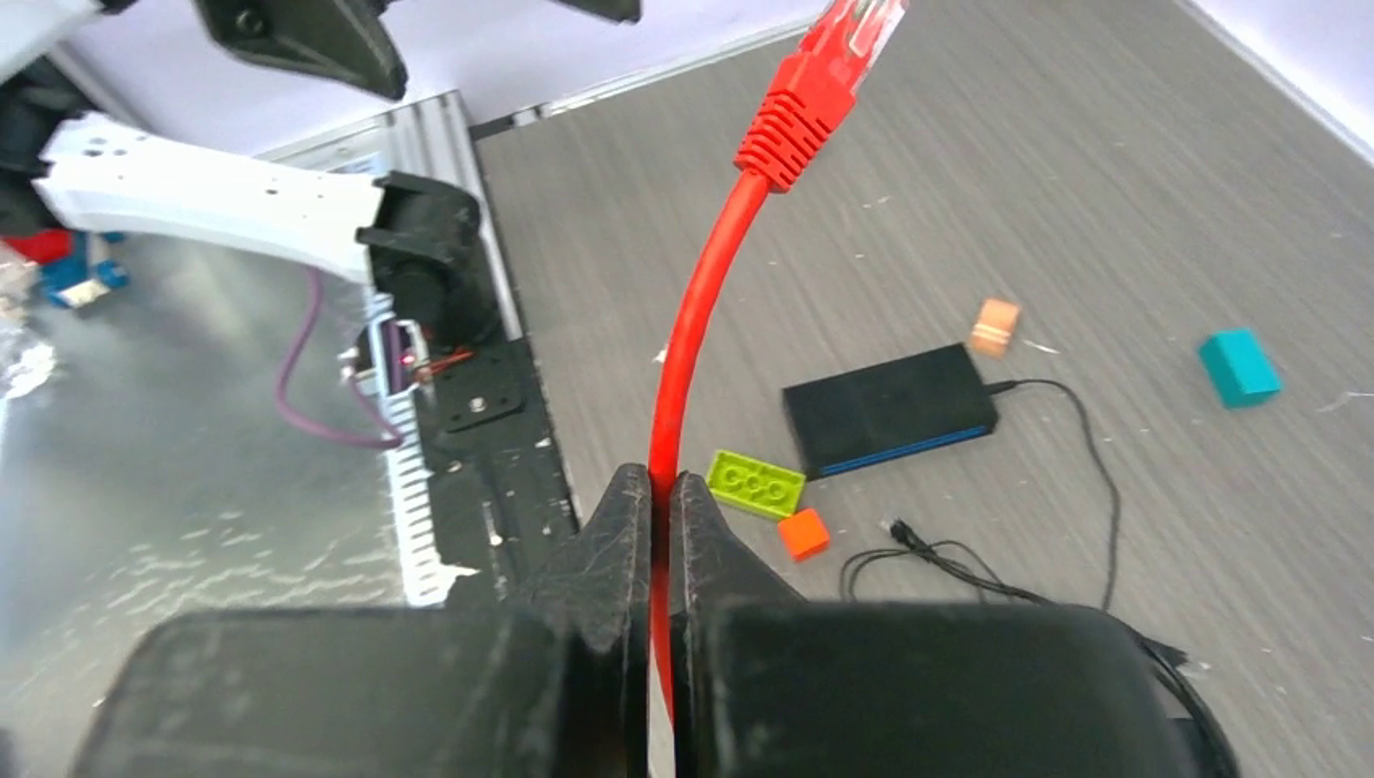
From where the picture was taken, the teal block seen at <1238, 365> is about 48 centimetres away.
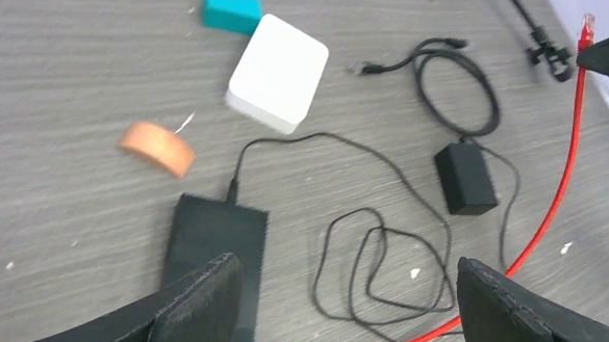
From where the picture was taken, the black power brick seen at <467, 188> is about 45 centimetres away.
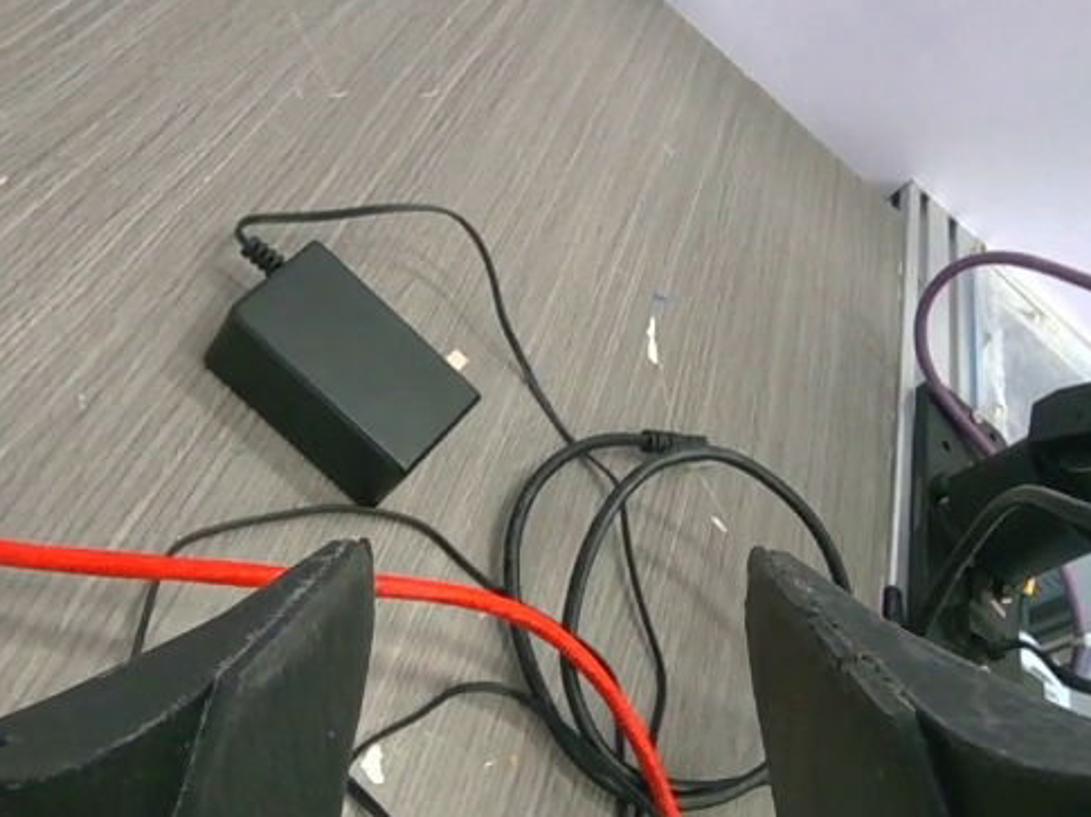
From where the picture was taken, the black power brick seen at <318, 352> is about 29 centimetres away.
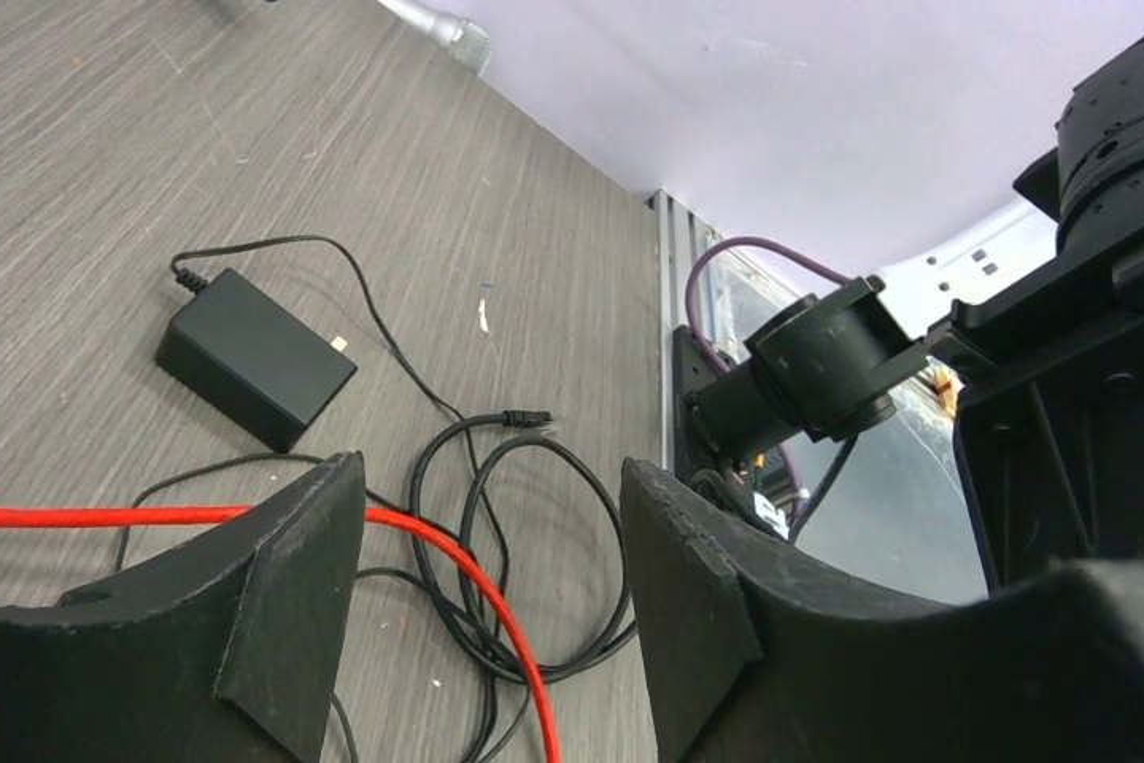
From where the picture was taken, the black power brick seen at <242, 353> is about 29 centimetres away.
